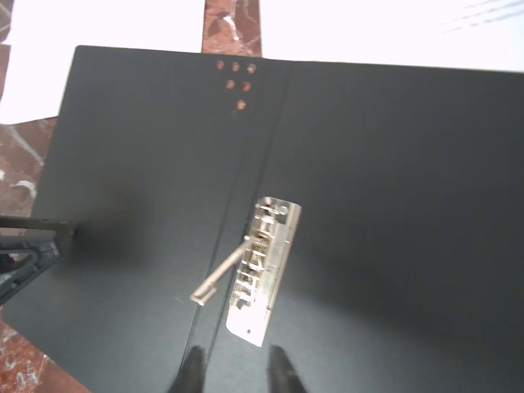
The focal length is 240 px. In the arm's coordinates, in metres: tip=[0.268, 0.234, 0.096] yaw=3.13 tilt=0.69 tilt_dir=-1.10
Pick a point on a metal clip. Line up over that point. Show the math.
Metal clip: at (260, 256)
Going straight down, the gripper lands at: (274, 309)
Offset right in the image ≈ -0.008 m
Offset up in the image ≈ 0.036 m
Image right, in the arm's axes = (cos(yaw), sin(yaw)) = (cos(3.13), sin(3.13)) = (-1.000, 0.012)
Image up, in the arm's axes = (-sin(yaw), cos(yaw)) = (-0.012, -1.000)
Move = offset right · image right + offset up · image up = -0.008 · (-1.000, 0.012) + 0.036 · (-0.012, -1.000) = (0.008, -0.036) m
Target = tip + move = (0.268, 0.234) + (0.008, -0.036) = (0.276, 0.198) m
Distance to move = √(0.008² + (-0.036)²) = 0.037 m
Lined up before moving (within 0.02 m)? 0.037 ≥ 0.02, so no
